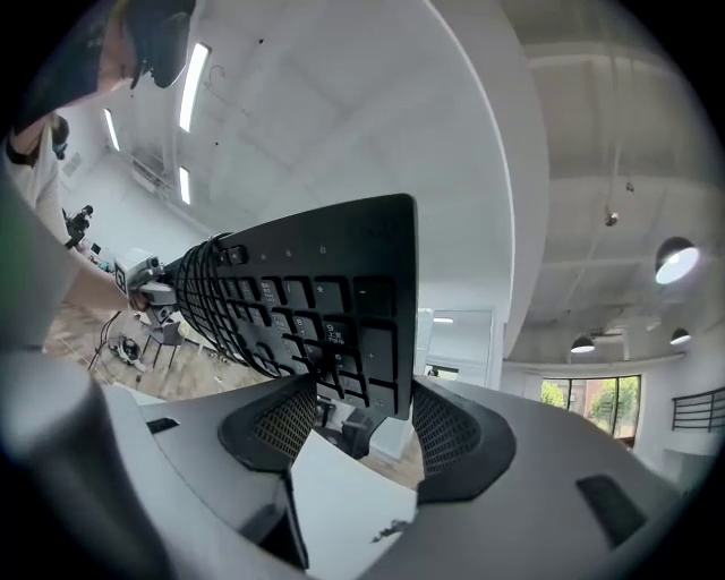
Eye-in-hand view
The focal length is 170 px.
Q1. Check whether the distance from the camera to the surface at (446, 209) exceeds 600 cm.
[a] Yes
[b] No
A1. [b]

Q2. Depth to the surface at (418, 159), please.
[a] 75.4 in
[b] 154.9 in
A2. [a]

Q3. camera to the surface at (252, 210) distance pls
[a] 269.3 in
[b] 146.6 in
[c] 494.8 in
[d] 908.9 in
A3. [b]

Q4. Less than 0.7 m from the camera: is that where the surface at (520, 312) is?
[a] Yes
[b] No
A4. [b]

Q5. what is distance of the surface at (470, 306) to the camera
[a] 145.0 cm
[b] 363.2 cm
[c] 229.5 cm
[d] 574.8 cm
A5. [c]

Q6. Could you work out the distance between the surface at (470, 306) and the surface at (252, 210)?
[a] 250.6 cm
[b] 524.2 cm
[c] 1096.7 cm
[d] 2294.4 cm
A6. [b]

